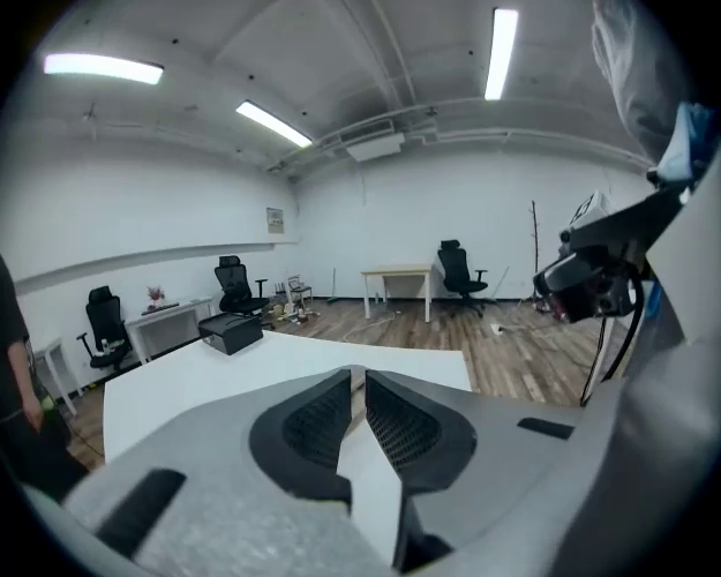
The depth of the point at x=328, y=314 is 299 cm.
The depth of the point at x=217, y=293 is 231 cm.
The point at x=432, y=263 and the point at x=486, y=222 sit about 119 cm from each other.
The depth of the point at x=361, y=162 is 298 cm.
